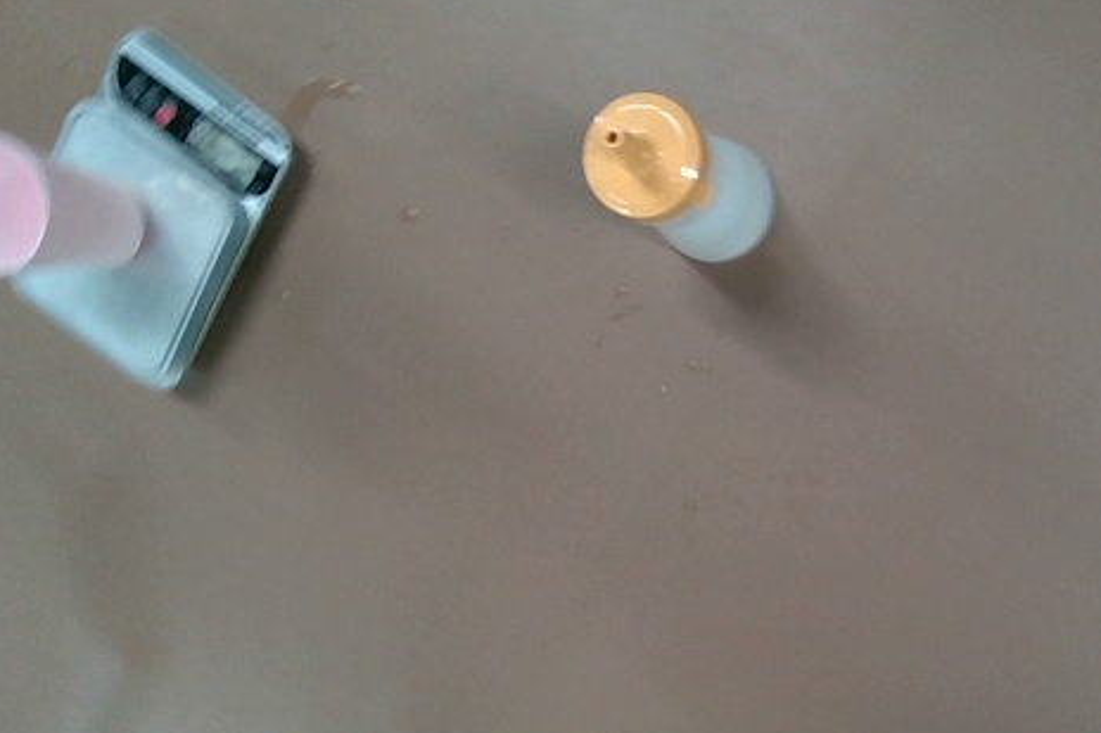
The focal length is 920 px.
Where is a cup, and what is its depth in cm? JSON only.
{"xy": [13, 209], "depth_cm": 52.6}
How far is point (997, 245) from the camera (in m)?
0.515
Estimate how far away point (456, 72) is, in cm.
57.4
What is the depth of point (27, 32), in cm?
64.2
